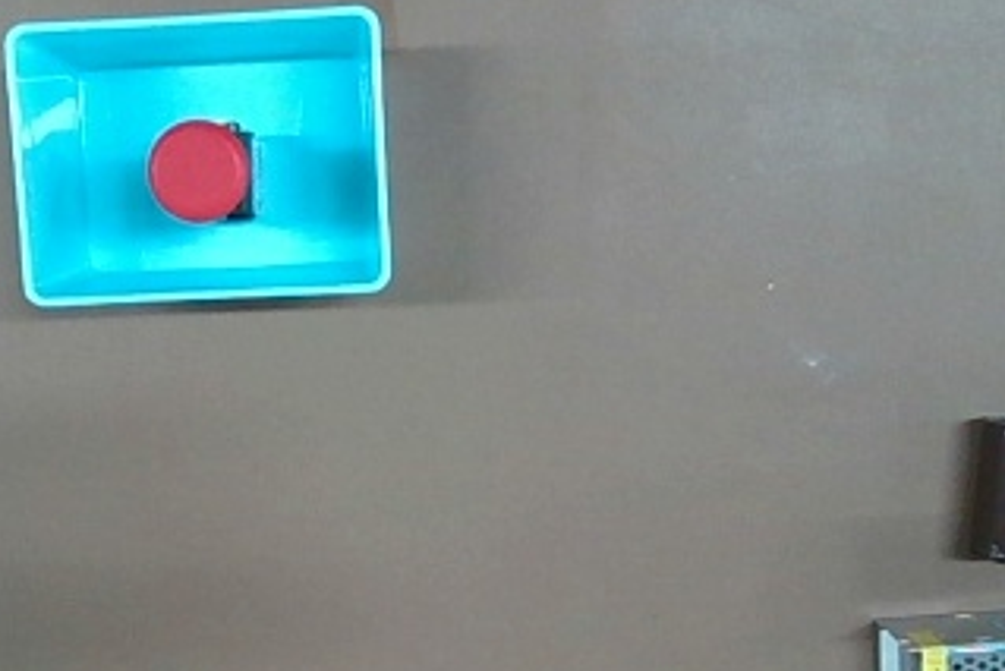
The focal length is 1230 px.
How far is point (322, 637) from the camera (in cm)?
56.4
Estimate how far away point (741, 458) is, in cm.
54.7
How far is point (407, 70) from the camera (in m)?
0.53
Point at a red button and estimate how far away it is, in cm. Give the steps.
Position in the image: (200, 168)
Opposite edges: (146, 173), (253, 173)
Span in the image = 253 − 146 = 107 px
Actual span ≈ 4.1 cm
Distance = focal length × actual span / span in the image = 1230 × 4.1 / 107 = 47.1 cm
